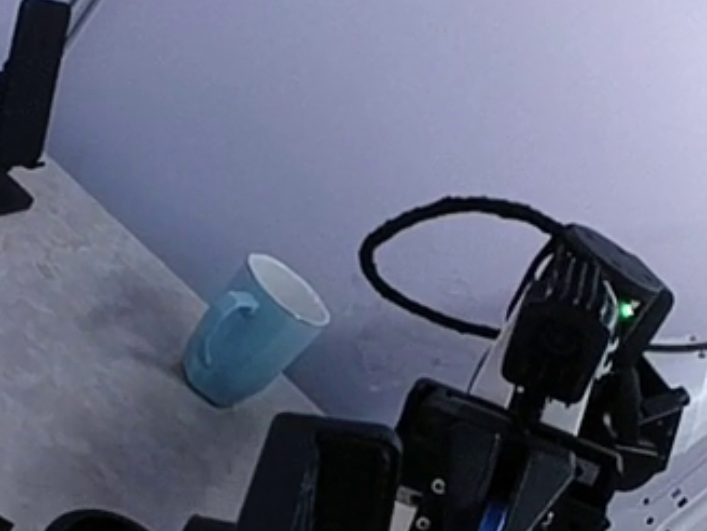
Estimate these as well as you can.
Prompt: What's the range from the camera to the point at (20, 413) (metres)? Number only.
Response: 0.438

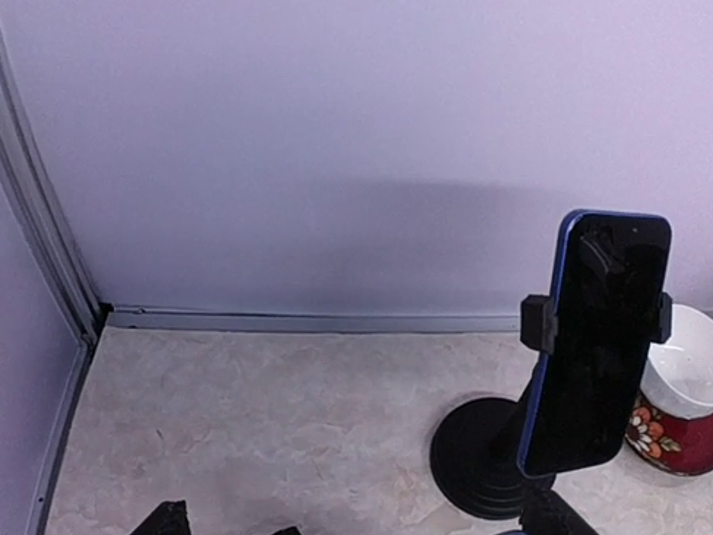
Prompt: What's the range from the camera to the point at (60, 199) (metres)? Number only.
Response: 0.425

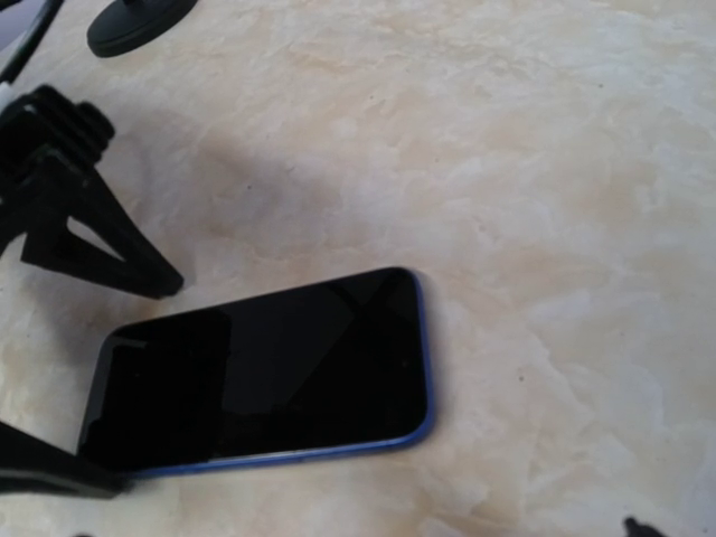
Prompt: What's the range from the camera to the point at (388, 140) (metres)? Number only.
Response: 0.278

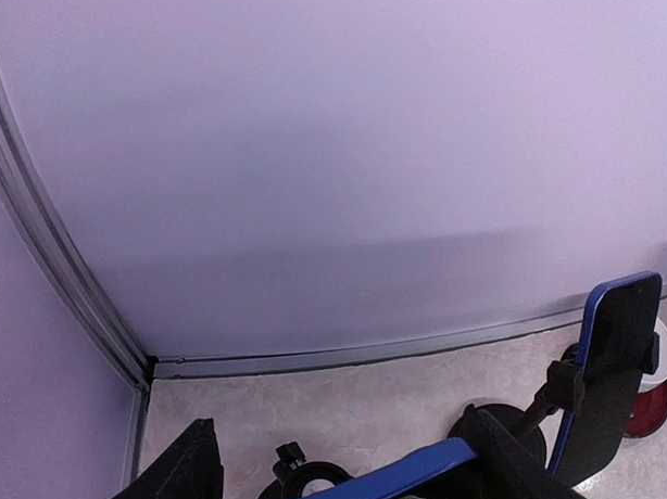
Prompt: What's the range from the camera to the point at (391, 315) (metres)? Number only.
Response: 0.430

